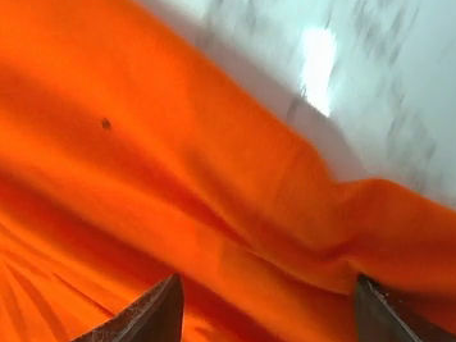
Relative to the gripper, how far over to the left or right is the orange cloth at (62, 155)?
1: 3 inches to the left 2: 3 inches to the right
1
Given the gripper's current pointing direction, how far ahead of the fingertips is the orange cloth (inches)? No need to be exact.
2 inches
